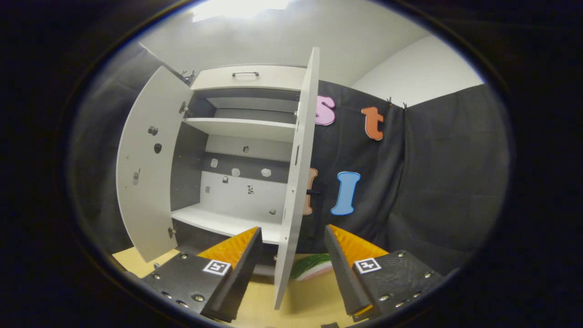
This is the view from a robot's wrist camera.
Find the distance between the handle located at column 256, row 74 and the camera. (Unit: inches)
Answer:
17.9 in
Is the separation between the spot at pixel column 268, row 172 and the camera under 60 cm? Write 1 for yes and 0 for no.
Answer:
0
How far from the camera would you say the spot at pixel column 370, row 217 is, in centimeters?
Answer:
77.2 cm
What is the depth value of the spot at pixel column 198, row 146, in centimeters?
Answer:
63.6 cm
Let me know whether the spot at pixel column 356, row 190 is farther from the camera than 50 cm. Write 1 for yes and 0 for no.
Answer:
1
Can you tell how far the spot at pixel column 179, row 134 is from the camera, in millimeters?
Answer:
460 mm
